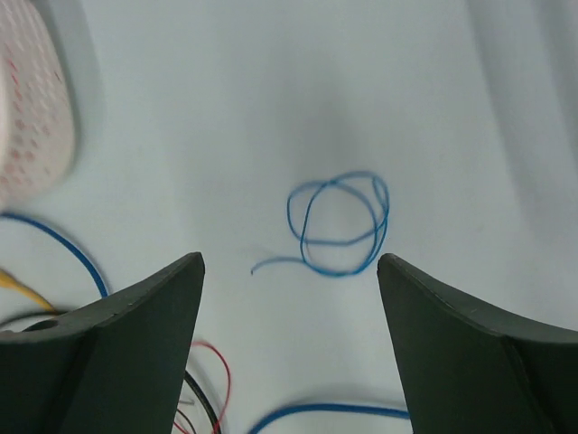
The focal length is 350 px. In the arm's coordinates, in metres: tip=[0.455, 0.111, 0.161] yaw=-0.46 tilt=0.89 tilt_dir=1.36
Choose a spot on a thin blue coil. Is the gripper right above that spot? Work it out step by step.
Thin blue coil: at (338, 183)
Going straight down, the gripper lands at: (342, 234)
Error right in the image ~ -0.003 m
Error up in the image ~ 0.041 m
Image right, in the arm's axes = (cos(yaw), sin(yaw)) = (cos(-0.46), sin(-0.46)) = (0.896, -0.444)
Image up, in the arm's axes = (-sin(yaw), cos(yaw)) = (0.444, 0.896)
Move = error right * image right + error up * image up = -0.003 * (0.896, -0.444) + 0.041 * (0.444, 0.896) = (0.016, 0.038) m
Goal = tip + move = (0.455, 0.111) + (0.016, 0.038) = (0.471, 0.149) m
Distance to move = sqrt(0.016**2 + 0.038**2) = 0.041 m
Lined up (within 0.02 m)? 0.041 >= 0.02, so no
